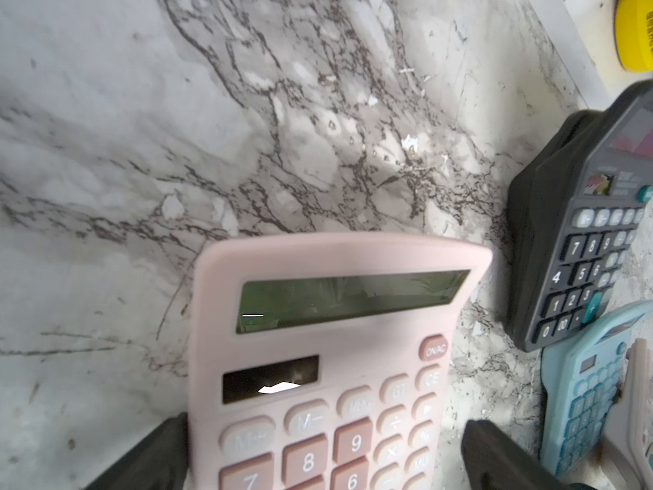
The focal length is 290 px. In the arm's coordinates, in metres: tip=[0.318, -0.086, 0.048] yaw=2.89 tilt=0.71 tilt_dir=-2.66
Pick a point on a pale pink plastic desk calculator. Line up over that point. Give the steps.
Pale pink plastic desk calculator: pixel (325, 353)
Spot straight below the gripper: (316, 423)
Error right in the picture ≈ 0.000 m
Error up in the picture ≈ 0.024 m
Picture right, in the arm's axes = (cos(yaw), sin(yaw)) = (cos(2.89), sin(2.89)) = (-0.969, 0.249)
Picture up, in the arm's axes = (-sin(yaw), cos(yaw)) = (-0.249, -0.969)
Move = error right × picture right + error up × picture up = 0.000 × (-0.969, 0.249) + 0.024 × (-0.249, -0.969) = (-0.006, -0.023) m
New position = tip + move = (0.318, -0.086) + (-0.006, -0.023) = (0.312, -0.109) m
Distance to move = √((-0.006)² + (-0.023)²) = 0.024 m
Lined up to begin with (within 0.02 m)? 0.024 ≥ 0.02, so no
